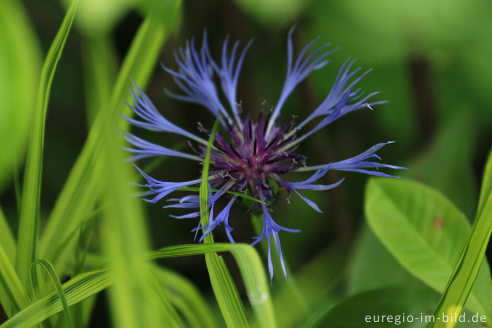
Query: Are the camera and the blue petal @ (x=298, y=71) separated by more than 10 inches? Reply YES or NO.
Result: NO
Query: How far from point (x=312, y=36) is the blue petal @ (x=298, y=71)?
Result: Around 2.3 inches
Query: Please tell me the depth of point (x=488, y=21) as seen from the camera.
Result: Around 7.9 inches
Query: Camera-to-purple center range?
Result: Around 5.4 inches
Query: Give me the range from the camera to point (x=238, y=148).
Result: Around 5.5 inches
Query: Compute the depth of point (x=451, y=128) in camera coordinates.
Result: Around 7.6 inches
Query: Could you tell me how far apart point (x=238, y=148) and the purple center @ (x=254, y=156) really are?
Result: Around 0.2 inches
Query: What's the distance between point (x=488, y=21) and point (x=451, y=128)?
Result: Around 1.5 inches
